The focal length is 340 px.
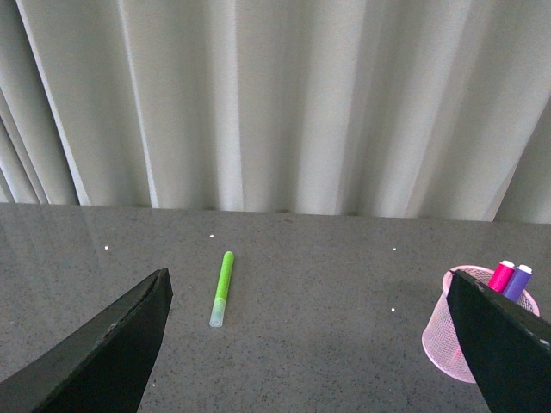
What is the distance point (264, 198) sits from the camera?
0.660 m

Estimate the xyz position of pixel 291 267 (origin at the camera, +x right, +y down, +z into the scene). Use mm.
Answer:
(25, 85, 527)

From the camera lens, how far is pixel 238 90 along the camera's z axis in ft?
1.711

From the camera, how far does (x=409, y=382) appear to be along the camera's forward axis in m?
0.377

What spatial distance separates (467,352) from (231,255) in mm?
455

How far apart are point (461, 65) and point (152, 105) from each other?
0.486 metres

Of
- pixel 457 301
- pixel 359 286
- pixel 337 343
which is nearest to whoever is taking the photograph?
pixel 457 301

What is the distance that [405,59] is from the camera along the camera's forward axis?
53.0cm

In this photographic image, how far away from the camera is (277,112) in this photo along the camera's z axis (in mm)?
572

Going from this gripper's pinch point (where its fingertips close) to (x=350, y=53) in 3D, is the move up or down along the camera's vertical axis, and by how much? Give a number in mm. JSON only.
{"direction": "up", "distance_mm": 250}

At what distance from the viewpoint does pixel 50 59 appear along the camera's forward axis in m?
0.496

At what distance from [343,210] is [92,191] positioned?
0.480 m

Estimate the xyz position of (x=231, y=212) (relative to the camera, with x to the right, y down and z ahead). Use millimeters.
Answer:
(-83, 3, 653)

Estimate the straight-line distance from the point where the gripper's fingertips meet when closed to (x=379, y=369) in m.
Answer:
0.346

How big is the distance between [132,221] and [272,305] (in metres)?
0.316

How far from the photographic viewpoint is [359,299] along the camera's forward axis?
0.477 metres

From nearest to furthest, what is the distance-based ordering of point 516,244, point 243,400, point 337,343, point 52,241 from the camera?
point 243,400, point 337,343, point 52,241, point 516,244

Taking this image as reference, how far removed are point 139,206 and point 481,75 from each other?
0.668m

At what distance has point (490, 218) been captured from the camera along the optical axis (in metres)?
0.667

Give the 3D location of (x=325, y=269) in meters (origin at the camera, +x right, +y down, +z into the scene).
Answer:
(0.076, 0.089, 0.527)

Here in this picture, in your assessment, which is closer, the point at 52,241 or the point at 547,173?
the point at 52,241

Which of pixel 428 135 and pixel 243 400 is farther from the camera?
pixel 428 135

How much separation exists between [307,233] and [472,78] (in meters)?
0.374

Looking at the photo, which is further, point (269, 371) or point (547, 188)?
point (547, 188)

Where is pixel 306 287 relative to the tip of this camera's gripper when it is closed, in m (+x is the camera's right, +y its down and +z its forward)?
(0.037, 0.088, 0.391)

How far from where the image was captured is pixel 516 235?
628mm

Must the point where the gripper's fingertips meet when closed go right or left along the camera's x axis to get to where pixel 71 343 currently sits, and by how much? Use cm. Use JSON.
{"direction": "left", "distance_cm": 5.0}
